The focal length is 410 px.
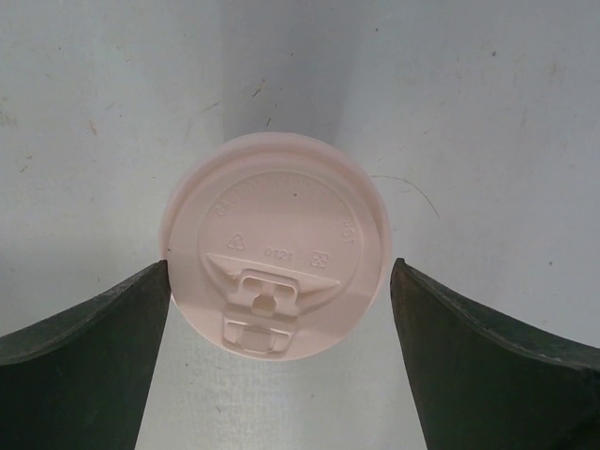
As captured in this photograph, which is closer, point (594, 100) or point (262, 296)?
point (262, 296)

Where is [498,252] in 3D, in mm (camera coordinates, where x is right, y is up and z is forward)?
(139, -19, 288)

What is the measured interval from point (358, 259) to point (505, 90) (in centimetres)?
17.2

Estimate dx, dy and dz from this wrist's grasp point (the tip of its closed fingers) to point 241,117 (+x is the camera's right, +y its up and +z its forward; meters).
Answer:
(-0.028, 0.082, 0.094)

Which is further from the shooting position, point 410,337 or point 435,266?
point 435,266

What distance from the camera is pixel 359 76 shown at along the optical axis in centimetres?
24.0

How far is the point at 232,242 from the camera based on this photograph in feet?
0.474

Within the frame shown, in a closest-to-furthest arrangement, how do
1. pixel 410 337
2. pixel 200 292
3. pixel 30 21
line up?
pixel 410 337
pixel 200 292
pixel 30 21

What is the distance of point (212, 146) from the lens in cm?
24.8

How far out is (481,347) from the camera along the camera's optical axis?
3.28 inches

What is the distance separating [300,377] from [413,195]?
163 millimetres

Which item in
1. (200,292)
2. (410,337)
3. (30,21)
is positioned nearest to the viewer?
(410,337)

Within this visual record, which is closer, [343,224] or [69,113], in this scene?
[343,224]

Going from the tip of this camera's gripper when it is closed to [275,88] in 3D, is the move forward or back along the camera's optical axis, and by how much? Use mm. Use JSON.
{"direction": "forward", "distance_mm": 90}

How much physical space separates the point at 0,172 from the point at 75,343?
226mm

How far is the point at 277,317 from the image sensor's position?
15.5cm

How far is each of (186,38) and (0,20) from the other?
102mm

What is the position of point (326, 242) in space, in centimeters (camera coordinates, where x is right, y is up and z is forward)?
(0.9, -0.6, 14.6)

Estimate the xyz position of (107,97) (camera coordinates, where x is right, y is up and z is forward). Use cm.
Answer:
(-11.4, 7.6, 23.3)

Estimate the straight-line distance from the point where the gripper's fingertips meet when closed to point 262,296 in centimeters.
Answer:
1.2

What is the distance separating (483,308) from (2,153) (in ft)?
0.903

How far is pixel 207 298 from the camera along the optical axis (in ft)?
0.497

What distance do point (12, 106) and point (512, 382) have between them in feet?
0.917

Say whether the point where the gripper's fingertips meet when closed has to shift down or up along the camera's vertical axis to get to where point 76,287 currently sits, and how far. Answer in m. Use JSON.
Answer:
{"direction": "down", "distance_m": 0.027}

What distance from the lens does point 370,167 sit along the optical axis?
260 millimetres

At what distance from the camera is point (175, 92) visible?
235 millimetres

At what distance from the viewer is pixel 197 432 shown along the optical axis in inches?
12.90
